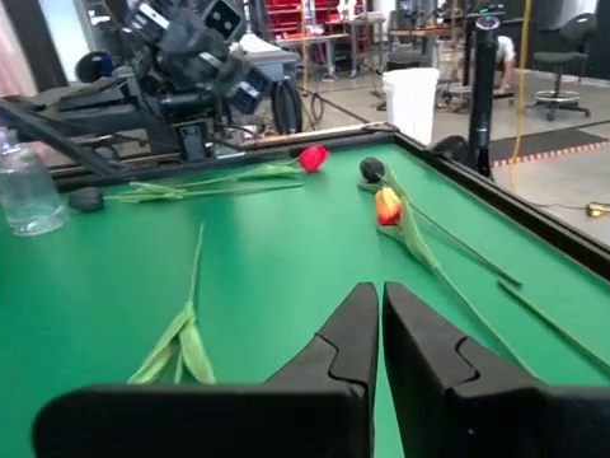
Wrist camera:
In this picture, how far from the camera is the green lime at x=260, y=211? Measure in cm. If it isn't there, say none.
none
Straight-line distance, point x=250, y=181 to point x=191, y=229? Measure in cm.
17
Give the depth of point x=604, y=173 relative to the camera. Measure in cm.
273
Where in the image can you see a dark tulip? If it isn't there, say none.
x=371, y=171
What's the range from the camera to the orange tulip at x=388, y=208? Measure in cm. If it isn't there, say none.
47
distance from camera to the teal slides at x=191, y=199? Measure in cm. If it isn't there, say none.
none
